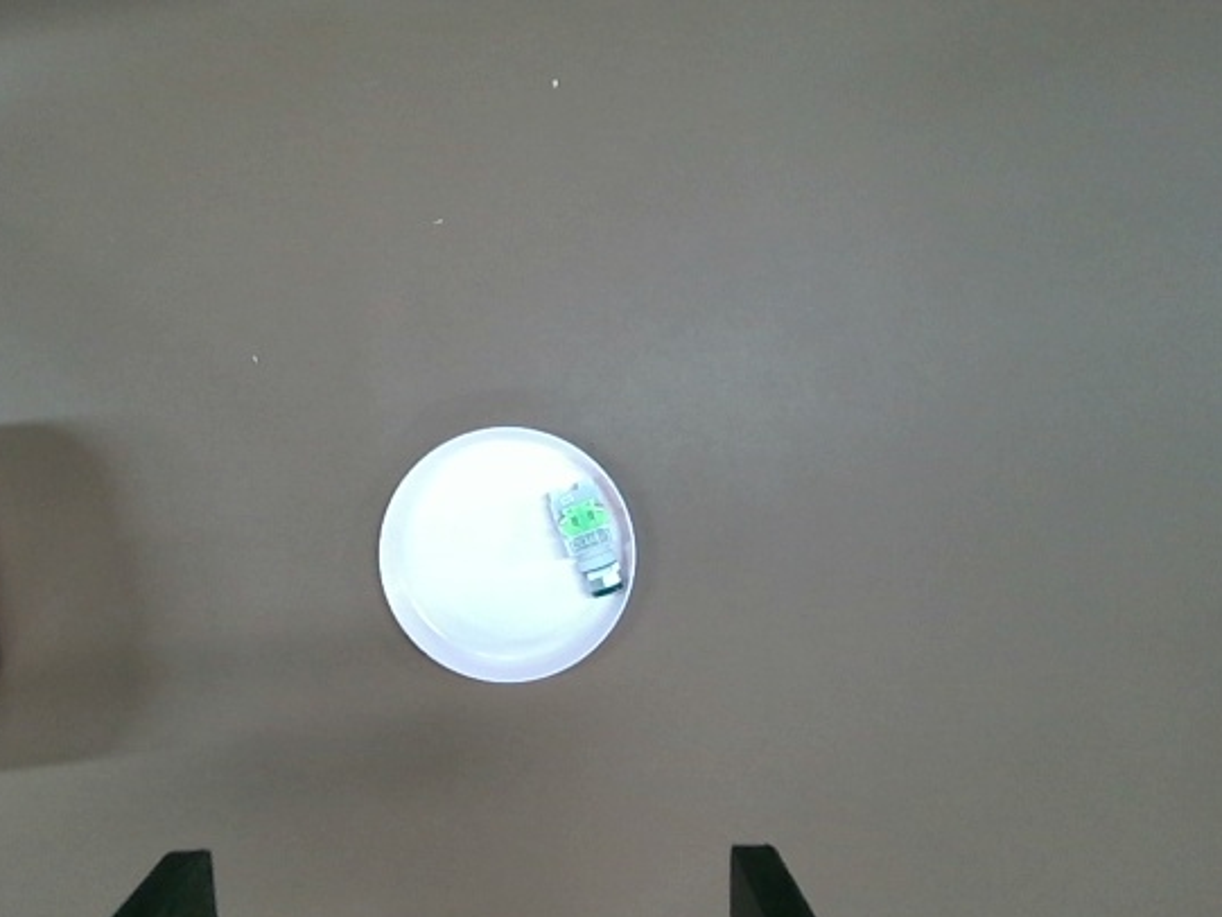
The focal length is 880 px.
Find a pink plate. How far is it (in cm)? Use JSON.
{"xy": [470, 563], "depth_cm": 64.3}
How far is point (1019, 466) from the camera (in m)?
0.64
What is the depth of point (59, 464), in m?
0.65
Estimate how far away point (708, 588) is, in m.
0.65
